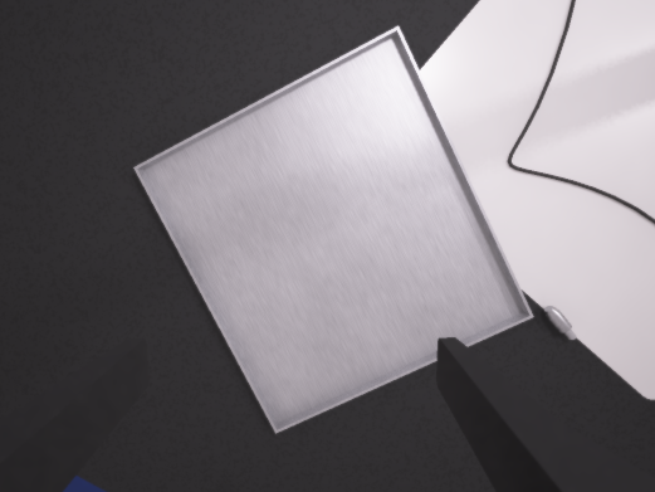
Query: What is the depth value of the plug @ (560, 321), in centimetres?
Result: 37.5 centimetres
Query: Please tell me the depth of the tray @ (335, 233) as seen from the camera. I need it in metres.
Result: 0.369 metres
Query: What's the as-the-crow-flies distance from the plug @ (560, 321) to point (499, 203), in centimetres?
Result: 13.3 centimetres
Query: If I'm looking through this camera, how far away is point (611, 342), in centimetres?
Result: 39.3 centimetres
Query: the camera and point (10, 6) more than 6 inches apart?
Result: Yes
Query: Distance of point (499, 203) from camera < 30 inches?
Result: Yes
